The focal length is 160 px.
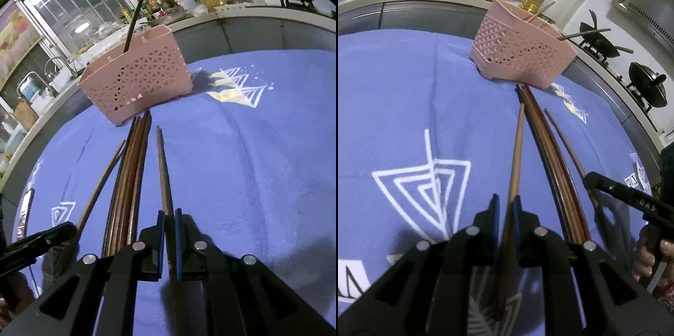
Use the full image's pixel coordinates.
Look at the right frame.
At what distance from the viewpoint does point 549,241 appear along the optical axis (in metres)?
0.072

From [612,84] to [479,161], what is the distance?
0.727 meters

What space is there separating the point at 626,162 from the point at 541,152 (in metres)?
0.331

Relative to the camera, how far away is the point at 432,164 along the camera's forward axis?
0.379 feet

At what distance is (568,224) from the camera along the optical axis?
15.0cm

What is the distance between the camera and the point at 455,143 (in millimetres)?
134

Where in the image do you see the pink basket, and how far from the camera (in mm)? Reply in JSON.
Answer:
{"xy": [518, 54], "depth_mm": 183}

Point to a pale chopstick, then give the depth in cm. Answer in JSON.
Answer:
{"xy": [518, 149], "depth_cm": 16.6}

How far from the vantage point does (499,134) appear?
0.543 feet

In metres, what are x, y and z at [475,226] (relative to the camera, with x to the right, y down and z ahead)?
(-0.017, 0.032, 0.082)

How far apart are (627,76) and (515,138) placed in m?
1.227

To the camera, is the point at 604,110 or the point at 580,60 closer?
the point at 604,110

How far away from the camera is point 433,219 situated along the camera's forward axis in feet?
0.324

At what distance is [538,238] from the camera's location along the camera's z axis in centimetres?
7.5

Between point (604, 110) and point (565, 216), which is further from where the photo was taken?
point (604, 110)

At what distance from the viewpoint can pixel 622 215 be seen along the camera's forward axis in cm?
22.1

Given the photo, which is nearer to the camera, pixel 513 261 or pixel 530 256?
pixel 530 256

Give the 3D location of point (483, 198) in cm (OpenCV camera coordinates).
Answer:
(-1.8, 2.4, 12.5)

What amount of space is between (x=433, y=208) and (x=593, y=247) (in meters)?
0.103
